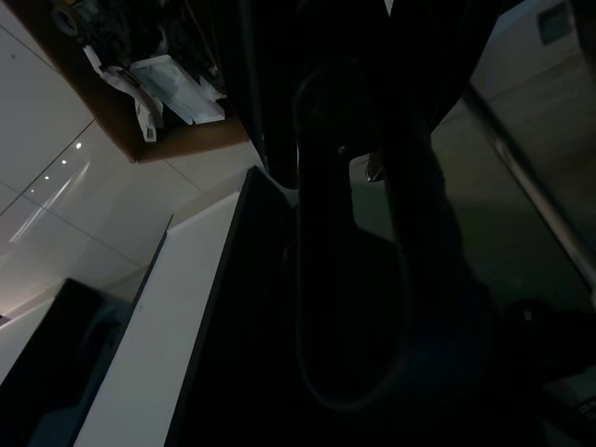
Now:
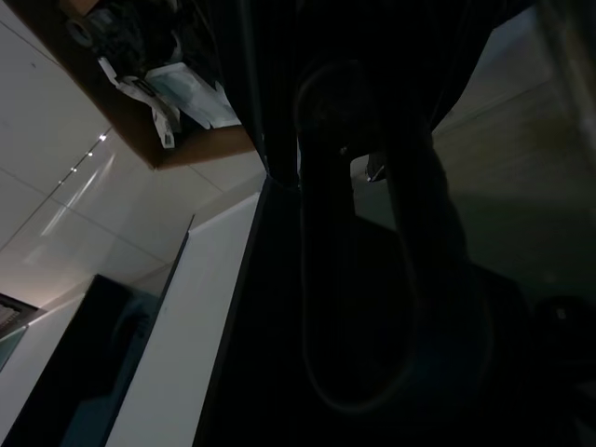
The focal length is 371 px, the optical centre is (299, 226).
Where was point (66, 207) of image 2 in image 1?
[42, 207]
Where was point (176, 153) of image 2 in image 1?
[158, 147]
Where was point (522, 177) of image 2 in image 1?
[490, 181]
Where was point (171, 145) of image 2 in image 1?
[153, 139]
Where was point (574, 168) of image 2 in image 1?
[536, 172]
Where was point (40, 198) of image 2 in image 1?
[11, 196]
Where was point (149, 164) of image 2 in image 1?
[130, 157]
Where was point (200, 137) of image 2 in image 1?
[182, 132]
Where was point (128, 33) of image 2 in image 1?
[115, 24]
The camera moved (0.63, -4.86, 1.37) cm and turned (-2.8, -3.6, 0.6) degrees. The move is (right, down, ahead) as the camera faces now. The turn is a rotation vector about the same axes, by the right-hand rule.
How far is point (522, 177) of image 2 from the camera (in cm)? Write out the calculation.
Match in image 1: (490, 181)
Lens distortion: small
Corrected for the turn = (490, 181) rotated by (2.8, 3.6, -0.6) degrees = (521, 158)
Disparity in y = 158 − 177 = -19 px
Pixels from centre = 158 − 226 = -68 px
Depth = (focal length × move down − pixels from centre × move ahead) ÷ disparity = (371 × (-4.86) − (-68) × 1.37) ÷ (-19) = (-1803.06 − (-93.16)) ÷ (-19) = -1709.9 ÷ (-19) = 90.0 cm
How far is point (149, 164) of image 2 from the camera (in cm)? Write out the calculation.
Match in image 1: (130, 157)
Lens distortion: small
Corrected for the turn = (130, 157) rotated by (2.8, 3.6, -0.6) degrees = (155, 142)
Disparity in y = 142 − 164 = -22 px
Pixels from centre = 142 − 226 = -84 px
Depth = (focal length × move down − pixels from centre × move ahead) ÷ disparity = (371 × (-4.86) − (-84) × 1.37) ÷ (-22) = (-1803.06 − (-115.08)) ÷ (-22) = -1687.98 ÷ (-22) = 76.7 cm
